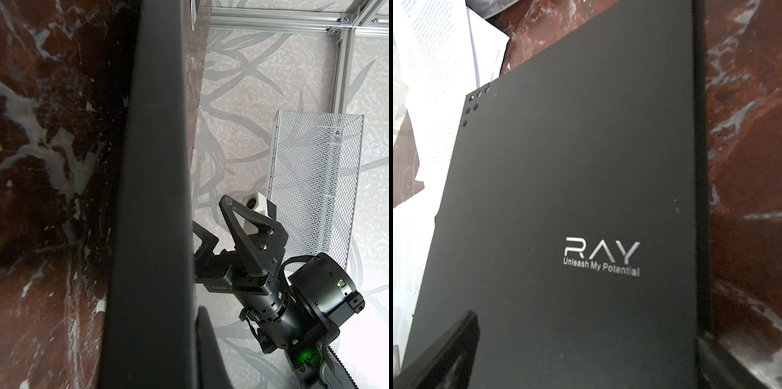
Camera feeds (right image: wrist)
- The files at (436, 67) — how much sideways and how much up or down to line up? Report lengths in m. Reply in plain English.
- Move the gripper 0.20 m left and 0.10 m up.
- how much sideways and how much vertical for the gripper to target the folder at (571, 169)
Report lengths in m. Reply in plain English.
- The offset is 0.00 m right and 0.04 m up.
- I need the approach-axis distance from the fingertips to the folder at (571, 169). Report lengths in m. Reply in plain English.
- Estimated 0.07 m.
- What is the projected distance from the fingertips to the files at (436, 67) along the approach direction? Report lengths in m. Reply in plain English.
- It's 0.33 m.
